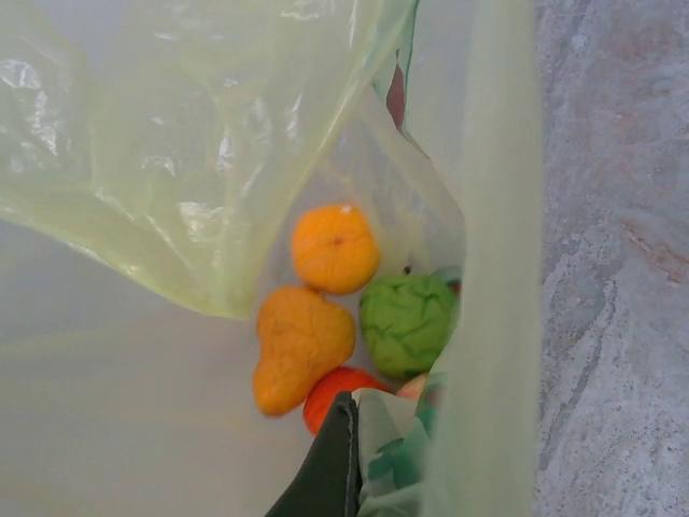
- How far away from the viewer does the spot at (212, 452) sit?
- 367mm
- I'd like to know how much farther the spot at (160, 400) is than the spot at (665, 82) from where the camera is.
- 92mm
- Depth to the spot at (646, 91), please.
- 324mm
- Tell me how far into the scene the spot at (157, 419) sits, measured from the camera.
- 405mm
